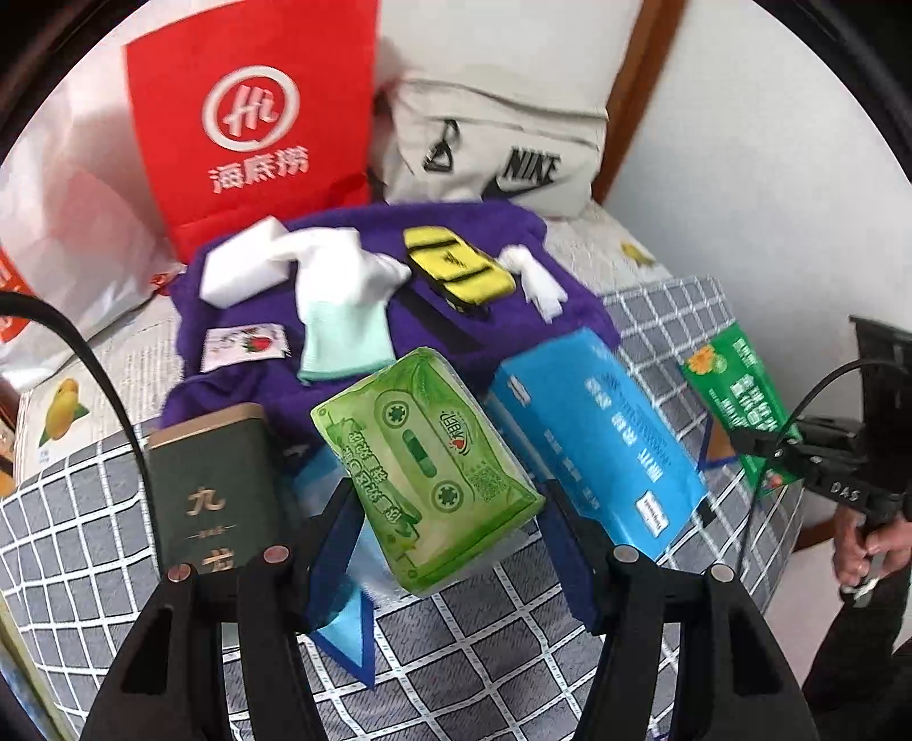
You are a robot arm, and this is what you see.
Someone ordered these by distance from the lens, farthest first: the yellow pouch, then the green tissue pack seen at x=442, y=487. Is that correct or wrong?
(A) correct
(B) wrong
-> (A)
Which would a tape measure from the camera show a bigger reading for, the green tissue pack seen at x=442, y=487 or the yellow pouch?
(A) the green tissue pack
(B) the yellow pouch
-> (B)
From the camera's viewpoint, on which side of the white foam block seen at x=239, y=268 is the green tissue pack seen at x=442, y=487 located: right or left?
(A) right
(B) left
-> (A)
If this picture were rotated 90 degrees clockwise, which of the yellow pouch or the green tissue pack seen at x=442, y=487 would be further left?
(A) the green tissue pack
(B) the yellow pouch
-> (A)
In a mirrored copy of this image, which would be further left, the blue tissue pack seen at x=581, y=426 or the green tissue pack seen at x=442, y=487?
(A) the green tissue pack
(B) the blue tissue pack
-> (B)
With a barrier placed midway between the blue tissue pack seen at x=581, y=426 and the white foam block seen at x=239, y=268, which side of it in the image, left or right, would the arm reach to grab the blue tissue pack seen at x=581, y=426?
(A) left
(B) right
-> (B)
